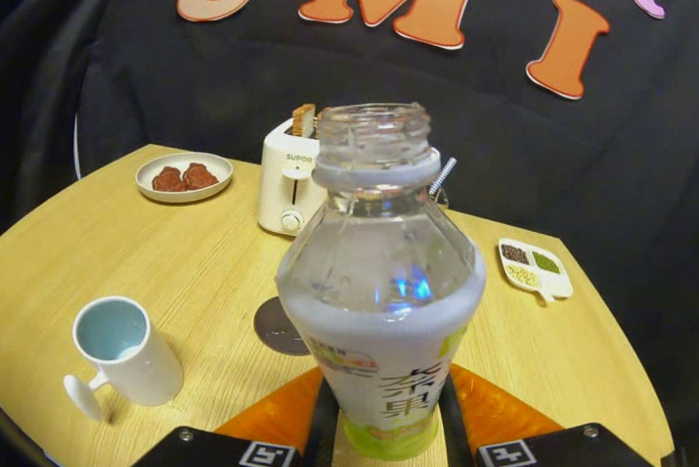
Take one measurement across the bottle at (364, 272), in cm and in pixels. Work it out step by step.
Physical size ~ 5.3 cm
Opposite edges: (289, 250), (478, 306)
Size in pixels = sqrt((478 - 289)**2 + (306 - 250)**2) = 197 px
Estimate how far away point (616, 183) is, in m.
0.660
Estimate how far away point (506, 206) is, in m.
0.727
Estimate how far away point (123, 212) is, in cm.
42.7
